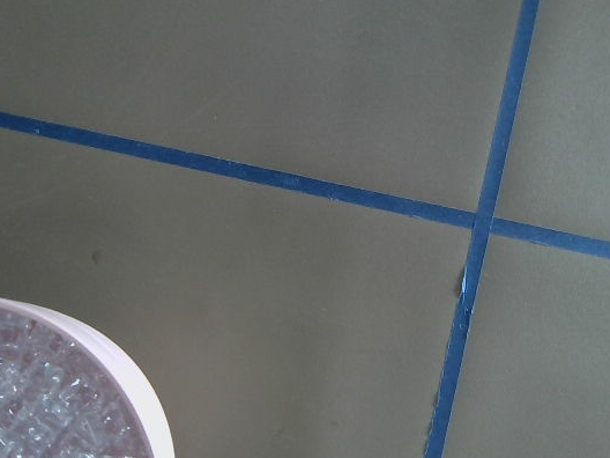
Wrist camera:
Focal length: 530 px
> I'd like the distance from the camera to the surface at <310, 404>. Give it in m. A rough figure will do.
It's 0.33 m away.
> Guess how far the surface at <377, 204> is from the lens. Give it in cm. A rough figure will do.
The depth is 33 cm.
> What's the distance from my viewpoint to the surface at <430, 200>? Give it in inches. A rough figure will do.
Its depth is about 13 in.
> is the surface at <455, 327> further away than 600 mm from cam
No
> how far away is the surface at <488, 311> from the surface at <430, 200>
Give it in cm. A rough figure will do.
Best guess: 8 cm.
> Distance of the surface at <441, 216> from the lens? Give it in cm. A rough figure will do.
Approximately 33 cm.
